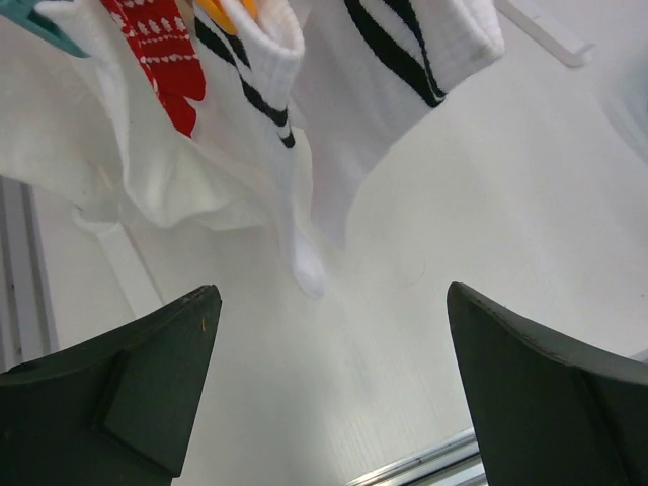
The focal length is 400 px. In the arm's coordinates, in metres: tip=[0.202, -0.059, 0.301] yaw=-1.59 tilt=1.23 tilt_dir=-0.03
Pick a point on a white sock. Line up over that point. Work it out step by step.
White sock: at (270, 63)
Spot straight below the gripper: (329, 358)
Offset right in the picture: about -0.019 m
Offset up in the picture: about 0.060 m
Picture right, in the arm's axes = (cos(yaw), sin(yaw)) = (cos(-1.59), sin(-1.59)) = (-0.019, -1.000)
Picture up, in the arm's axes = (-sin(yaw), cos(yaw)) = (1.000, -0.019)
Move = offset right * picture right + offset up * picture up = -0.019 * (-0.019, -1.000) + 0.060 * (1.000, -0.019) = (0.060, 0.018) m
Goal = tip + move = (0.202, -0.059) + (0.060, 0.018) = (0.262, -0.041) m
Length of the move = sqrt(0.060^2 + 0.018^2) = 0.063 m
Already lined up (within 0.02 m)? 0.063 >= 0.02, so no
